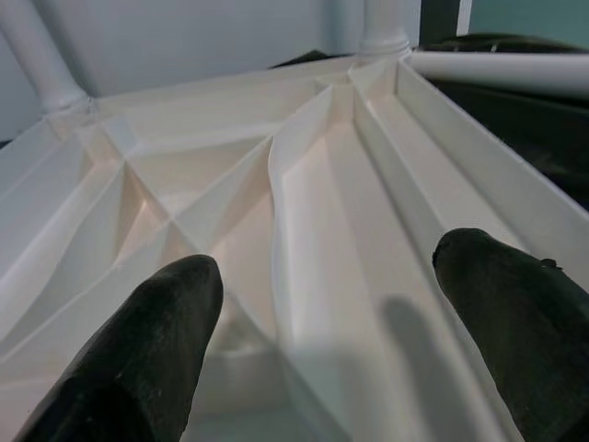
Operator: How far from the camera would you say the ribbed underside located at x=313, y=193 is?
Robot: 0.215 meters.
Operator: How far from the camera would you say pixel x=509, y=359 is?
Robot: 0.072 meters.
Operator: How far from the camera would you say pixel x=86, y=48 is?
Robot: 0.445 meters.
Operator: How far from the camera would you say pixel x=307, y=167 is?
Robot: 0.245 meters.
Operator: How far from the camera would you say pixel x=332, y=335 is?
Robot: 0.138 meters.
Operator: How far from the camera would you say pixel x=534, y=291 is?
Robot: 0.068 meters.
